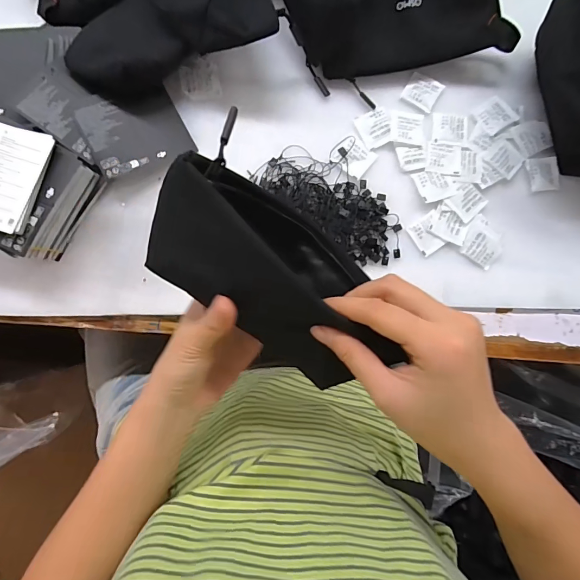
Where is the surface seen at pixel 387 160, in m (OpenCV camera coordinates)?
(0.112, -0.148, 0.416)

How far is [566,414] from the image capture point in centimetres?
56.4

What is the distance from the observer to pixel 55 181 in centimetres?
34.2

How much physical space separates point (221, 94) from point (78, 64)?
0.14 metres

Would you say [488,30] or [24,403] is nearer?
[488,30]

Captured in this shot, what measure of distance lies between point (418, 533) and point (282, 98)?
1.413ft

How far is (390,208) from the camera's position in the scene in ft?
1.35

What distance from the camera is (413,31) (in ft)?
1.29

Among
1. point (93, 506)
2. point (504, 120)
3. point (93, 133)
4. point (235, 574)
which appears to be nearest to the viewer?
point (235, 574)

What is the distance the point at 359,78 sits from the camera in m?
0.42

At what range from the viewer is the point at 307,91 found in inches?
16.41

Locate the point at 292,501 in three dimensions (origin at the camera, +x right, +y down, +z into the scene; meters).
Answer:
(0.002, 0.163, 0.298)

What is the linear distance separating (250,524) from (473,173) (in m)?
0.41

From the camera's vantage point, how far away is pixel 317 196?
15.99 inches

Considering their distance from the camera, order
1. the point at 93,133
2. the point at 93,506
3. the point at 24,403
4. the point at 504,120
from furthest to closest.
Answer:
the point at 24,403, the point at 504,120, the point at 93,133, the point at 93,506

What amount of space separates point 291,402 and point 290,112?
32.1 cm

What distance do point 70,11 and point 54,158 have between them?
183 mm

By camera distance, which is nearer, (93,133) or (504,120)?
(93,133)

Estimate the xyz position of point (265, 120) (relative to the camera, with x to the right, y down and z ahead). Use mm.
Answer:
(-28, -193, 413)

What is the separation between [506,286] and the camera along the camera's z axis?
0.42m

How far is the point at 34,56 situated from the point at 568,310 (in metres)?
0.64

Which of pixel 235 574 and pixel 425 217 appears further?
pixel 425 217

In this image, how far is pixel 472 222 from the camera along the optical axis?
40.9 centimetres
